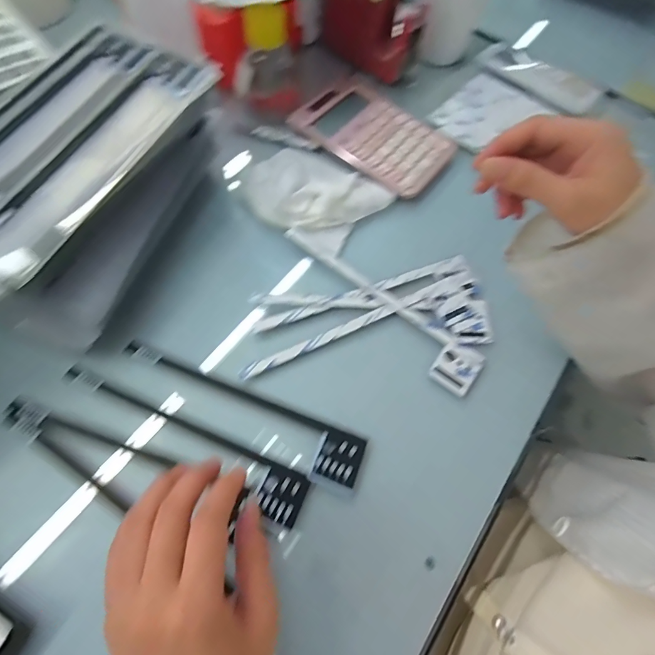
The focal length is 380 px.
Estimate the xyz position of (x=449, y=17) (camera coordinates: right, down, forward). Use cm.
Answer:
(16.1, -40.7, 50.5)

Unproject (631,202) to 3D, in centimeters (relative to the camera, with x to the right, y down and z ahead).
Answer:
(19.0, -7.8, 24.1)

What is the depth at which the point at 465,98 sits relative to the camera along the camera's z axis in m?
0.507

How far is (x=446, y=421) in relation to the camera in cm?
33.4

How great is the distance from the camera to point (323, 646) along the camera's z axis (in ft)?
0.863

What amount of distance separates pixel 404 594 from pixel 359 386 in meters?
0.160

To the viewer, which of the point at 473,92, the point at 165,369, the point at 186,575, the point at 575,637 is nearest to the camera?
the point at 186,575

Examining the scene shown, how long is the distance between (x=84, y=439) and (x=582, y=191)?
15.88 inches

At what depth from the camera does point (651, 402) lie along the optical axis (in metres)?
0.357

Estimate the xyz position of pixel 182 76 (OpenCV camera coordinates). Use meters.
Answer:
(-0.123, -0.213, 0.326)

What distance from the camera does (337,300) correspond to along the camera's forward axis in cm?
37.0

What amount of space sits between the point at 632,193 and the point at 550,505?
0.827 ft

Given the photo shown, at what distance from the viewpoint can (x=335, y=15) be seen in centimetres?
51.3

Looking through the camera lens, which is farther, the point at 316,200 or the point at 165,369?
the point at 316,200

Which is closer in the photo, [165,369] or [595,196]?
[595,196]

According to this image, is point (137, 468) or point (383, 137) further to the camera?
point (383, 137)

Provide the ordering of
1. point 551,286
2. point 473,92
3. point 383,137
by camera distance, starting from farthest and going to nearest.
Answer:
point 473,92
point 383,137
point 551,286

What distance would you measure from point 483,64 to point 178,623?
26.54 inches

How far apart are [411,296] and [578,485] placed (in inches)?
8.36

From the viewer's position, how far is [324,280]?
14.90 inches

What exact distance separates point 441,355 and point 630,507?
166mm

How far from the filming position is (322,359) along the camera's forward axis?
1.141 ft

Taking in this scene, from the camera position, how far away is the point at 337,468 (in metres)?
0.305
